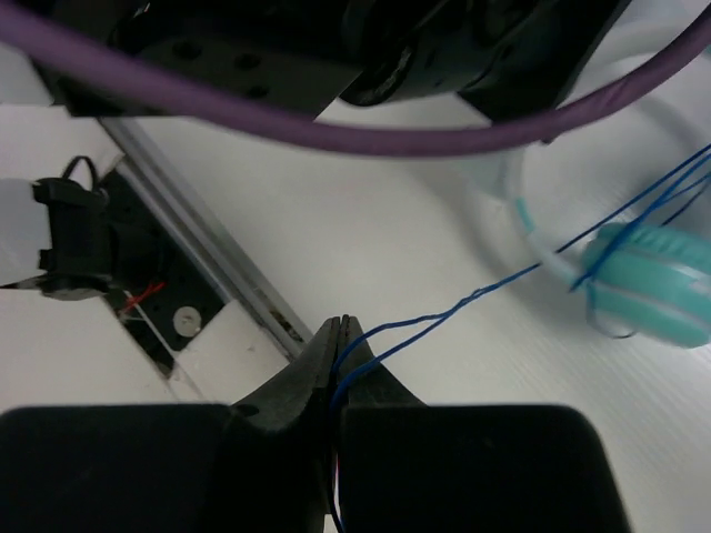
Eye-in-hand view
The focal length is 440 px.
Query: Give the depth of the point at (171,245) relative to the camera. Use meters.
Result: About 0.43 meters.
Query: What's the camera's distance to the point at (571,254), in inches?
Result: About 13 inches.
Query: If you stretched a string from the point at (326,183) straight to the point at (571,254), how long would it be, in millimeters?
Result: About 212 millimeters.
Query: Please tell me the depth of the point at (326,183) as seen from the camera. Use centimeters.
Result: About 39 centimeters.
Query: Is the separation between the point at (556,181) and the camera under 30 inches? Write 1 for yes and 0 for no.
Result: 1
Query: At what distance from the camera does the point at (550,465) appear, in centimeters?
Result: About 3 centimeters.
